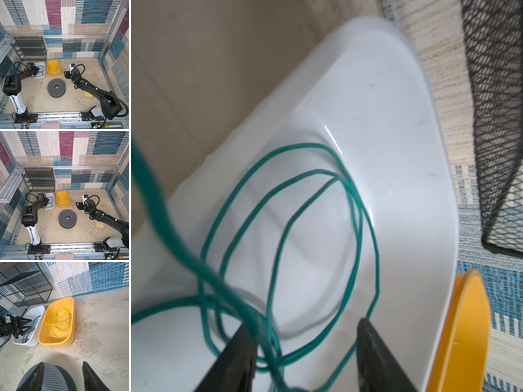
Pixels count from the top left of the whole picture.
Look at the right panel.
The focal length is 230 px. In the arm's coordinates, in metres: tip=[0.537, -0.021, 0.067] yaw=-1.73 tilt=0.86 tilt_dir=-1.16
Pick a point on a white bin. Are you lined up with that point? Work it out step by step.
White bin: pixel (402, 107)
Where the gripper would land, going straight down: (250, 300)
Error right in the image ≈ 0.052 m
Error up in the image ≈ 0.093 m
Image right, in the arm's axes = (cos(yaw), sin(yaw)) = (cos(-1.73), sin(-1.73)) = (-0.159, -0.987)
Image up, in the arm's axes = (-sin(yaw), cos(yaw)) = (0.987, -0.159)
Move = error right × image right + error up × image up = 0.052 × (-0.159, -0.987) + 0.093 × (0.987, -0.159) = (0.084, -0.066) m
New position = tip + move = (0.537, -0.021) + (0.084, -0.066) = (0.621, -0.087) m
Length of the move = √(0.084² + (-0.066)²) = 0.107 m
Lined up (within 0.02 m)? 0.107 ≥ 0.02, so no
